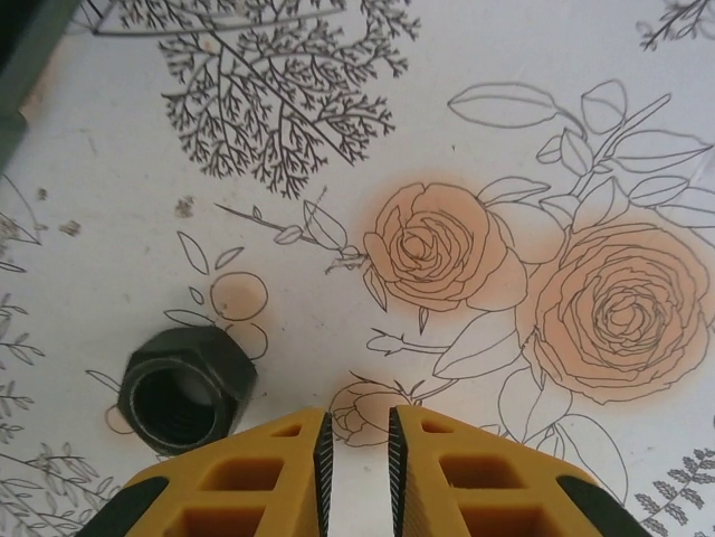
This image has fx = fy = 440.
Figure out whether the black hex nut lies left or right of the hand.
The answer is left.

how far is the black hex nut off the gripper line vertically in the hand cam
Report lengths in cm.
Shift 0.9 centimetres up to line up.

